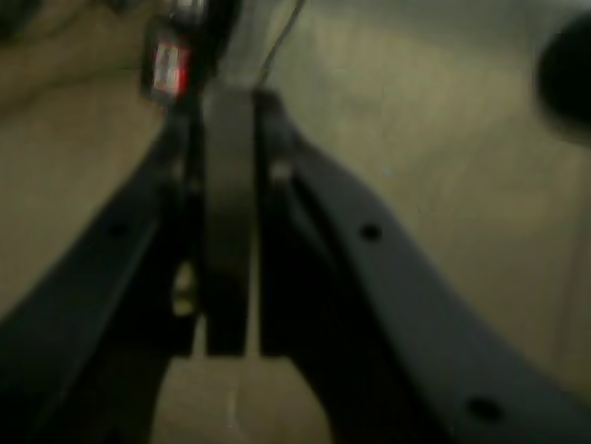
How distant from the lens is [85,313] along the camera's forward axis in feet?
0.218

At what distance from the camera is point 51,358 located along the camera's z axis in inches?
2.39

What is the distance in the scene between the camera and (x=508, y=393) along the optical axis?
61mm

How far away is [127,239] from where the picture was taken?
3.05 inches

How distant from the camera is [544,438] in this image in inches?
2.22

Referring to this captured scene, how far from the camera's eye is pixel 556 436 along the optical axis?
5.7cm

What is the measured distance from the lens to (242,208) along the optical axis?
9.0 centimetres

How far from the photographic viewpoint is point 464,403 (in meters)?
0.059

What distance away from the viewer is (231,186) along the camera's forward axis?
3.57 inches
